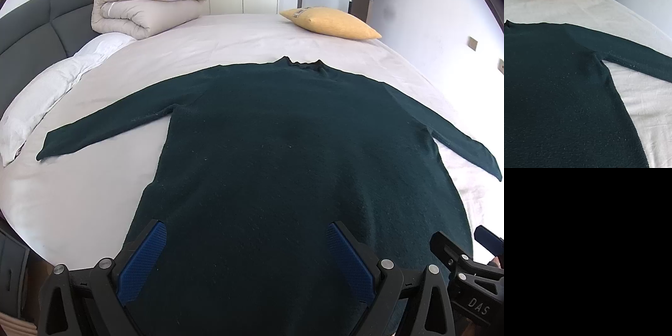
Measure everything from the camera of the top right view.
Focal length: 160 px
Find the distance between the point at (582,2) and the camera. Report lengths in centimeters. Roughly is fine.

roughly 72 cm

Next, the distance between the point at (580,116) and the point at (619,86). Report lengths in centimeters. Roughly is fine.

roughly 10 cm

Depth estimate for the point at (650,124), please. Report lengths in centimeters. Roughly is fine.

roughly 23 cm

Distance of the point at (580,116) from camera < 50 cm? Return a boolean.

true

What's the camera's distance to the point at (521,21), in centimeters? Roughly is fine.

roughly 44 cm

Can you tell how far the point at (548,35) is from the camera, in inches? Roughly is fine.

roughly 14 in

